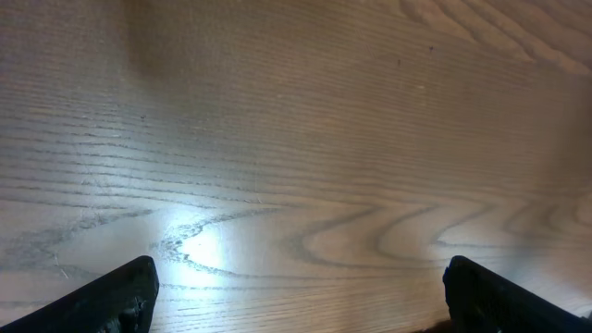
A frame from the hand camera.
Q1. Camera distance of the point at (x=49, y=30)?
A1. 0.173 m

Q2. Camera distance of the point at (x=415, y=85)?
A2. 0.289 m

Q3. Camera distance of the point at (x=534, y=19)?
A3. 0.322 m

Q4. Camera distance of the point at (x=275, y=118)?
A4. 0.244 m

Q5. Camera distance of the point at (x=436, y=63)?
A5. 0.289 m

Q6. Camera distance of the point at (x=125, y=255)?
A6. 0.233 m

Q7. Looking at this photo, what's the depth of the point at (x=487, y=272)?
A7. 0.078 m

Q8. Say how far the point at (x=436, y=63) is from the point at (x=415, y=85).
A8. 0.030 m

